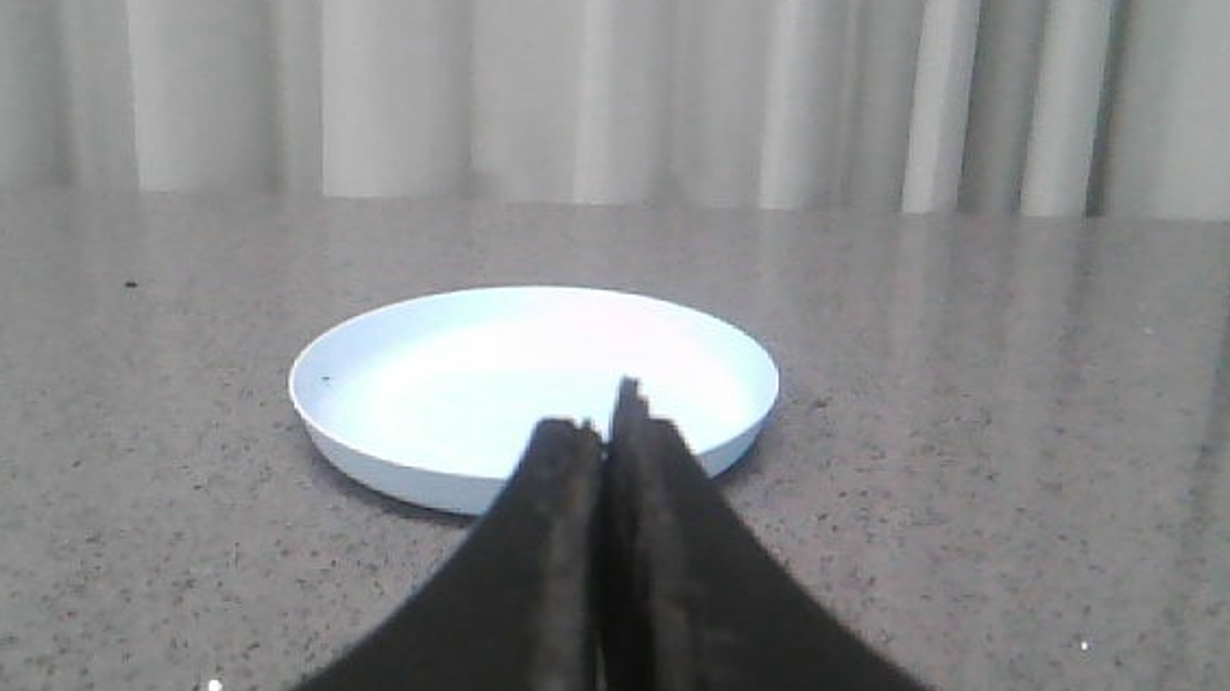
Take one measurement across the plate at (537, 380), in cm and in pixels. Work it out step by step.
Actual span ≈ 18.1 cm
Opposite edges: (305, 430), (766, 352)
Span in pixels = √((766 - 305)² + (430 - 352)²) = 468 px
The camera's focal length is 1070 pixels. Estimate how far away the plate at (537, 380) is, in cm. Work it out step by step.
Depth = focal length × actual span / span in pixels = 1070 × 18.1 / 468 = 41.4 cm
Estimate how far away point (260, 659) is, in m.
0.271
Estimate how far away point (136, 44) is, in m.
0.724
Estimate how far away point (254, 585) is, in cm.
30.2
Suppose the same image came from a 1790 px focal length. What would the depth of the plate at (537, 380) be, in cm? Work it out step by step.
Depth = focal length × actual span / span in pixels = 1790 × 18.1 / 468 = 69.2 cm
